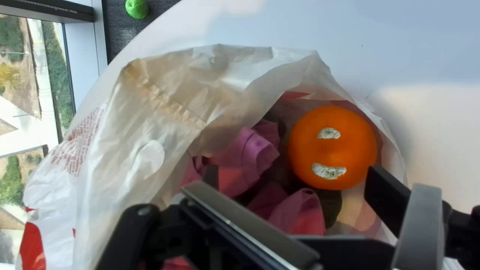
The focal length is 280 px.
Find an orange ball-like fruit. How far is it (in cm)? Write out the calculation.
Pixel: (332, 148)
Endpoints: (288, 141), (377, 154)
Size in pixels = √((377 − 288)² + (154 − 141)²) = 90 px
Actual size ≈ 7.3 cm
Distance = focal length × actual size / size in pixels = 280 × 7.3 / 90 = 22.7 cm
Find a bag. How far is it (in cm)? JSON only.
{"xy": [149, 112], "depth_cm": 18.4}
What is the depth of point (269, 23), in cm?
27.7
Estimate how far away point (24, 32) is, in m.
1.390
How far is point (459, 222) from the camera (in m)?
0.112
